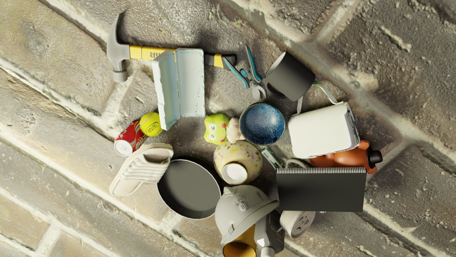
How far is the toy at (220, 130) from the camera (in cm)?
85.9
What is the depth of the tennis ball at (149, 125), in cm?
87.8
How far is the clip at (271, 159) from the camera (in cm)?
88.4
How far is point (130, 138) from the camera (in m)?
0.86
